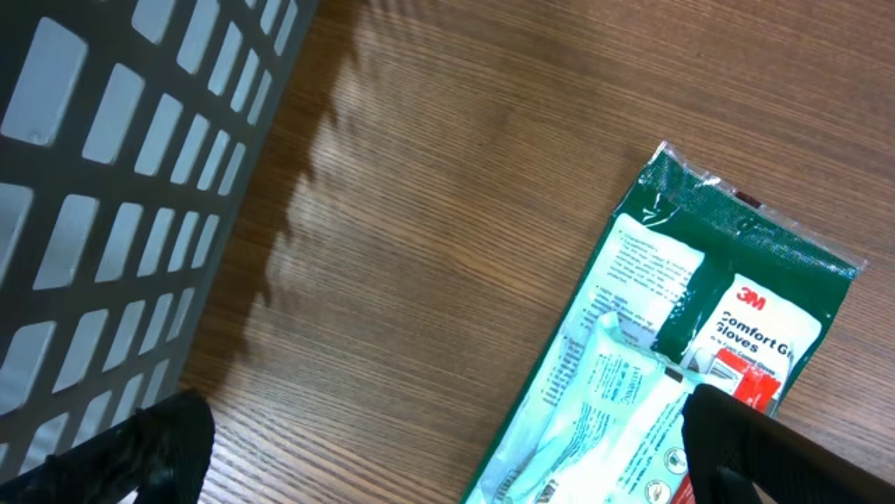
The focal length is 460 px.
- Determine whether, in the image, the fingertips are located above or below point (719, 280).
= below
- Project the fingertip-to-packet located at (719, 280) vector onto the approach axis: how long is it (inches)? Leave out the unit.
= 5.9
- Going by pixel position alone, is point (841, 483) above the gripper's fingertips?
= no
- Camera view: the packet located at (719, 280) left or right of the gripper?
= right
